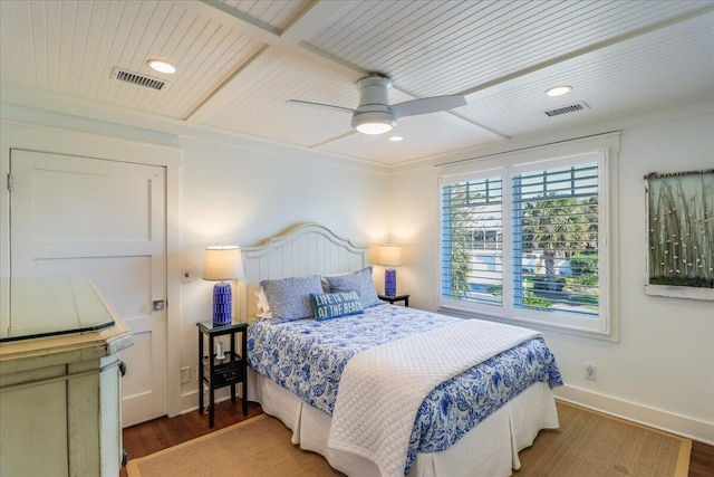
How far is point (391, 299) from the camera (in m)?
4.293
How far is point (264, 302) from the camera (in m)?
3.266
